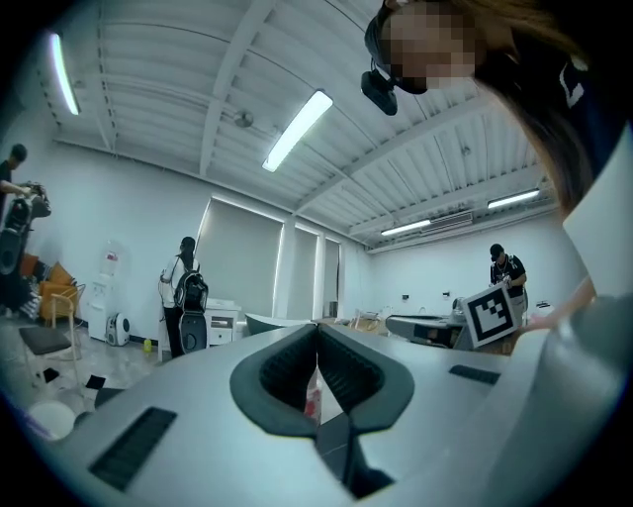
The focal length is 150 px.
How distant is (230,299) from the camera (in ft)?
9.278

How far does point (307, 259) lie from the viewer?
420.7 cm

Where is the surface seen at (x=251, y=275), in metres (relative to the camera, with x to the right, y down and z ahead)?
(-1.468, 0.514, 3.203)

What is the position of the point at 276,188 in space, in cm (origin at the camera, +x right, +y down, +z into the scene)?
(-91.2, -147.1, 318.1)

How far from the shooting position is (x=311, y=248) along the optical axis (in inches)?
171.47

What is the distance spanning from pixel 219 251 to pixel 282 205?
69.89 inches

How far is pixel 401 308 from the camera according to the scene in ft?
14.880

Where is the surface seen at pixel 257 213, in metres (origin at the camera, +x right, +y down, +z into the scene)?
(-1.439, -0.974, 3.445)

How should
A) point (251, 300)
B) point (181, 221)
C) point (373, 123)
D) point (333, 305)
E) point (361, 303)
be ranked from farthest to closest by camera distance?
point (361, 303) → point (333, 305) → point (251, 300) → point (181, 221) → point (373, 123)

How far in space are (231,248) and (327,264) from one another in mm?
2815

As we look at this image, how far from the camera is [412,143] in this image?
5.144ft

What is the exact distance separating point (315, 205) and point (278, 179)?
1.203 m

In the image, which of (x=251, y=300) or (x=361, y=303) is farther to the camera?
(x=361, y=303)

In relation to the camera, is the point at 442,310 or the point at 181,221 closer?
the point at 181,221

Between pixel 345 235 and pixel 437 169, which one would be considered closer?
pixel 437 169

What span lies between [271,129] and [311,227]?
9.688ft

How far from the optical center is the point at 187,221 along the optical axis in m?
2.351

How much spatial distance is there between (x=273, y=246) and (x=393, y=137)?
3.310 meters

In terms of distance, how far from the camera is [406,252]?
4741mm

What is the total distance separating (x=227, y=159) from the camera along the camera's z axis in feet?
7.506

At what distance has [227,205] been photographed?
3.011 m

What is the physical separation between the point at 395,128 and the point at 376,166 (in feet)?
2.623

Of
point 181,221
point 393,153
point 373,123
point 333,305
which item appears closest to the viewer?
point 373,123
